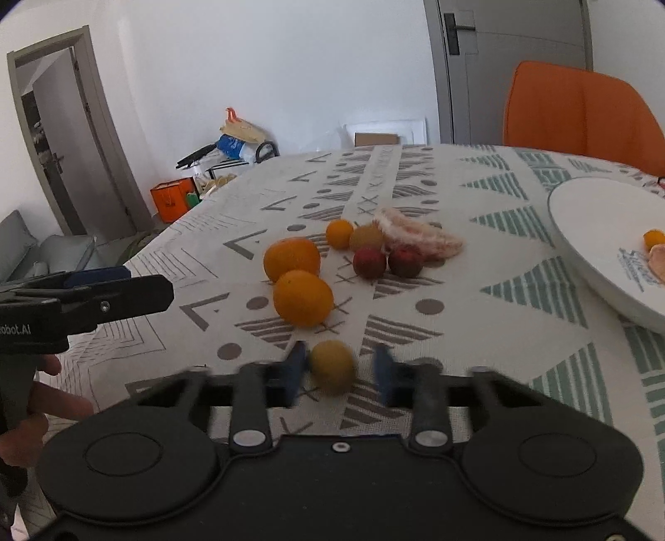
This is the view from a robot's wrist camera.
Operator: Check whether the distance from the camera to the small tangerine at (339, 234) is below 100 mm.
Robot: No
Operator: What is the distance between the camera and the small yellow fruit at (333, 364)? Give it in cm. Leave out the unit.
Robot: 12
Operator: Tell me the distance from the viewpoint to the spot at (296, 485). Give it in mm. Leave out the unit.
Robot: 44
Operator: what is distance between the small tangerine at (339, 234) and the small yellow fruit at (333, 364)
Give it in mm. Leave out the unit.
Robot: 145
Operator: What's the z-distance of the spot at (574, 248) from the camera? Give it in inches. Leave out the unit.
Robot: 6
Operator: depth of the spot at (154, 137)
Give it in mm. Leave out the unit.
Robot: 2025
